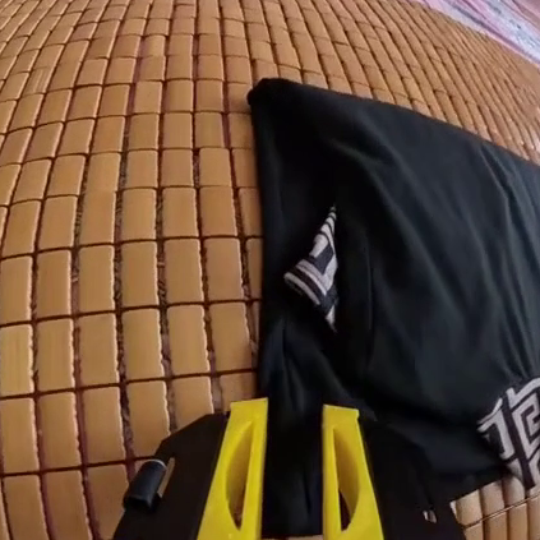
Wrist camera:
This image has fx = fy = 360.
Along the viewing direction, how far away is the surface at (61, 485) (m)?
0.132 metres, roughly.
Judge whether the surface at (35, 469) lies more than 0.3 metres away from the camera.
no
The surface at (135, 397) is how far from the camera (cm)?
The depth is 15.8 centimetres.
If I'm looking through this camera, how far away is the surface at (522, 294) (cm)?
About 25.0 centimetres.
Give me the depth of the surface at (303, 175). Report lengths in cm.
Somewhere near 24.1 centimetres.
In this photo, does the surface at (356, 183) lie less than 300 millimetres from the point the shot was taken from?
yes
